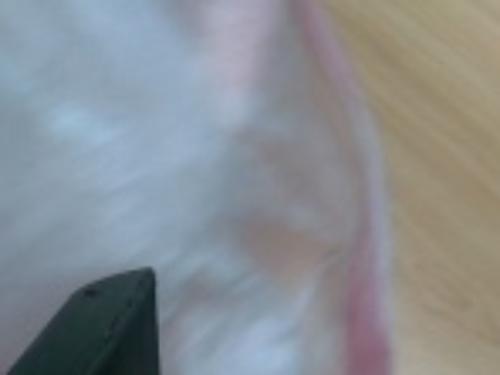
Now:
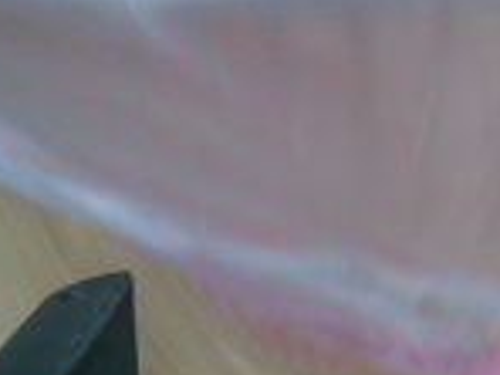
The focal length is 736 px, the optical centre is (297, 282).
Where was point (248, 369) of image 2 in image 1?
out of view
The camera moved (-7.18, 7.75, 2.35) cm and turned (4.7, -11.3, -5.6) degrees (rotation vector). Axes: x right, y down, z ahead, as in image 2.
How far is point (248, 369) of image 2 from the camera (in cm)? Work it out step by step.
Match in image 1: out of view, so can't triangulate
Depth ≈ 33.1 cm
